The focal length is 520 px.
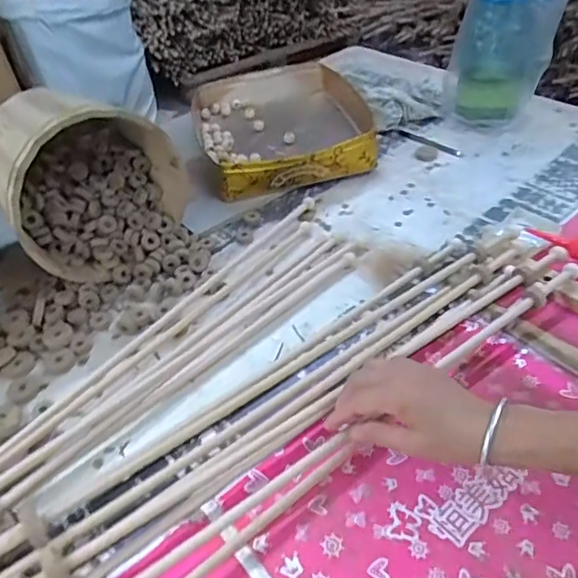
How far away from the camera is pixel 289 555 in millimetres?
435

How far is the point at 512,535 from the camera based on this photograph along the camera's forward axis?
1.406 ft

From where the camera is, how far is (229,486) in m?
0.483

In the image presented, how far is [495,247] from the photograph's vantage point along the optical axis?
65.2 cm

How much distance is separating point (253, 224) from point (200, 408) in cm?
33.0

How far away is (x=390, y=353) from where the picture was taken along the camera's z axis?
582 millimetres

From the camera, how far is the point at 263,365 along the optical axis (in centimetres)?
59.1

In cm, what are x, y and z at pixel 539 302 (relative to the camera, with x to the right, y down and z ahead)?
(27.3, 1.5, 56.7)

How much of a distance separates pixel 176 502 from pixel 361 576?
0.174 meters

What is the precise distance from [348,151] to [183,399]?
0.456 m

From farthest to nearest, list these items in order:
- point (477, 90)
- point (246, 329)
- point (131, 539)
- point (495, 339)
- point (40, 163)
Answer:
point (477, 90) > point (40, 163) > point (246, 329) > point (495, 339) > point (131, 539)

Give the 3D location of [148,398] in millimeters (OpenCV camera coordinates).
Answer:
(-153, 119, 566)

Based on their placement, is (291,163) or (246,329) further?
(291,163)

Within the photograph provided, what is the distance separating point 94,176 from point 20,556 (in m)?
0.488

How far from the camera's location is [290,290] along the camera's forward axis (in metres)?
0.682

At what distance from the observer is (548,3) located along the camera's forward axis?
0.694 metres

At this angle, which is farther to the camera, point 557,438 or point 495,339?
point 495,339

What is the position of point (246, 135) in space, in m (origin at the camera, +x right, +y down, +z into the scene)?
(-0.076, -0.279, 0.945)

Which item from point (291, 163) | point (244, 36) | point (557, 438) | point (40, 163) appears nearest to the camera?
point (557, 438)

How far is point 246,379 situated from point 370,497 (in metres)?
0.187

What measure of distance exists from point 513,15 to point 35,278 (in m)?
0.808

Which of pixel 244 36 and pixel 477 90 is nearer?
pixel 477 90

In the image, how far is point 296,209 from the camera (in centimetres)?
78.0
